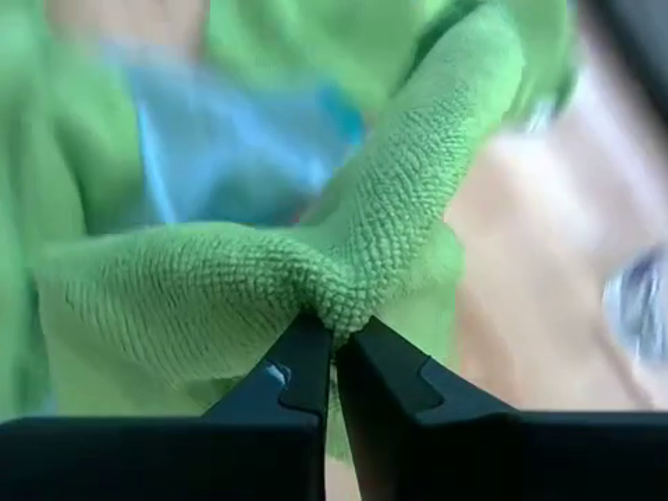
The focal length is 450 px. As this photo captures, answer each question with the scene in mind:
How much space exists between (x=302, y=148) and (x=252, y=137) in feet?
0.099

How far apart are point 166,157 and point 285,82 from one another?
3.47 inches

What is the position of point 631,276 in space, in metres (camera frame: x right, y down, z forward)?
(0.209, 0.018, 0.336)

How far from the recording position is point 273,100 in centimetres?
27.0

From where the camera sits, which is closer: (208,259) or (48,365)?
(208,259)

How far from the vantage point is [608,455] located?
0.122 feet

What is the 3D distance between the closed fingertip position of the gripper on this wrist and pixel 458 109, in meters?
0.064

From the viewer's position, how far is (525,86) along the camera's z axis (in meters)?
0.333

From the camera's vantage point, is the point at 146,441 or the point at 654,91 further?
the point at 654,91

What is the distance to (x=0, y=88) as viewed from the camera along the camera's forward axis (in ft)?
0.621

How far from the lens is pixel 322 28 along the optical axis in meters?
0.292

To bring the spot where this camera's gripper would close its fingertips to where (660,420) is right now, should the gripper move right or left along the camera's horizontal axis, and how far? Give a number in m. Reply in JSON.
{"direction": "right", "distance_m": 0.025}

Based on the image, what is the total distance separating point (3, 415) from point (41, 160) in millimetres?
119

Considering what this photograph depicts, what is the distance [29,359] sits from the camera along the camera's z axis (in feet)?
0.661

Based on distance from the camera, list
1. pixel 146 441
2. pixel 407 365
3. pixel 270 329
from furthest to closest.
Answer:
pixel 270 329, pixel 407 365, pixel 146 441

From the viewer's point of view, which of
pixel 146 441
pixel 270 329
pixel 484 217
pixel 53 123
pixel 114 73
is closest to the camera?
pixel 146 441

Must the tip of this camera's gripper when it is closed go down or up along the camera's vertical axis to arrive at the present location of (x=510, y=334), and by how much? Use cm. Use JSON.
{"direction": "down", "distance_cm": 3.8}

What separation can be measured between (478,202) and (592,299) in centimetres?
10.9

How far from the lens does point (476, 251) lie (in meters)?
0.314

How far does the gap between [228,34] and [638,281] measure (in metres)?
0.321

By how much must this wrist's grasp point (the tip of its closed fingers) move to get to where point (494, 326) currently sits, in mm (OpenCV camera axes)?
(104, 32, 200)

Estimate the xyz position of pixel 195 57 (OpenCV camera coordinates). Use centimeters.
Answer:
(-8.7, -12.1, 27.6)

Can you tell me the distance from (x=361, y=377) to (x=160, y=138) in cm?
21.0

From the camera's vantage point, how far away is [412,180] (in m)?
0.106

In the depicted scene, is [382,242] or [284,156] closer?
[382,242]

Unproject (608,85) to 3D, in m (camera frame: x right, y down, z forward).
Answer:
(0.211, -0.127, 0.364)

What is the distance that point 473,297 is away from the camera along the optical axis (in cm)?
30.8
